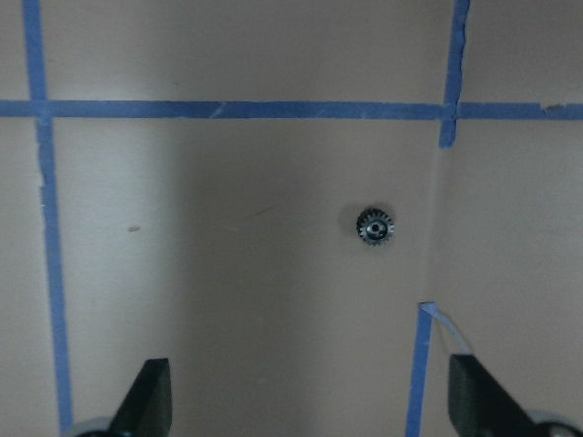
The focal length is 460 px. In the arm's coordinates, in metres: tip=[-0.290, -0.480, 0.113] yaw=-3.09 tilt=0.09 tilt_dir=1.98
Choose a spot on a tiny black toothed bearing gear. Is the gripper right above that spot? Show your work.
Tiny black toothed bearing gear: at (374, 224)
Where the gripper would land: (285, 251)
Error right in the image ~ 0.056 m
Error up in the image ~ 0.017 m
Image right, in the arm's axes = (cos(yaw), sin(yaw)) = (cos(-3.09), sin(-3.09)) = (-0.999, -0.052)
Image up, in the arm's axes = (-sin(yaw), cos(yaw)) = (0.052, -0.999)
Move = error right * image right + error up * image up = 0.056 * (-0.999, -0.052) + 0.017 * (0.052, -0.999) = (-0.055, -0.020) m
Target = tip + move = (-0.290, -0.480) + (-0.055, -0.020) = (-0.345, -0.500) m
Length of the move = sqrt((-0.055)**2 + (-0.020)**2) = 0.059 m
Lined up (within 0.02 m)? 0.059 >= 0.02, so no
